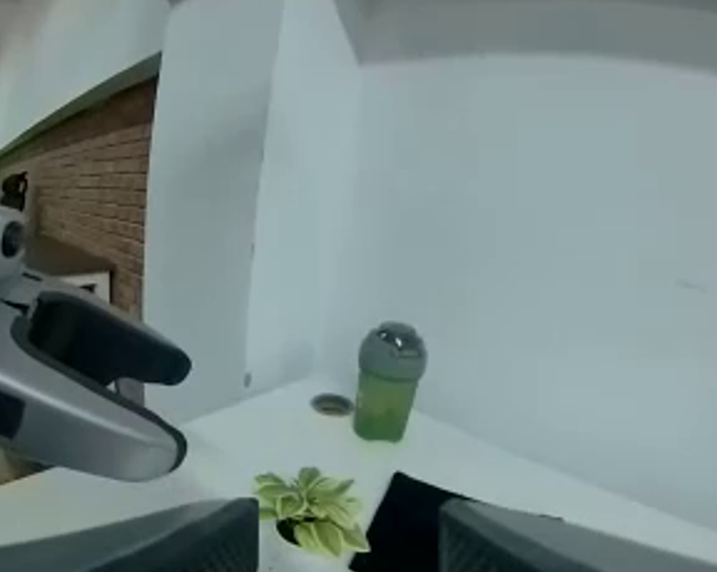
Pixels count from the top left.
Q1. Pick the farther one: the spot at (553, 361) or the spot at (578, 543).
A1. the spot at (553, 361)

Q2. how far the spot at (247, 190) from the spot at (578, 543)
In cm, please.
A2. 59 cm

Q3. As seen in the photo, which lies farther from the camera: the spot at (123, 3) or the spot at (287, 543)?
A3. the spot at (123, 3)

Q4. camera to the spot at (247, 190) longer than camera to the spot at (277, 525)?
A4. yes

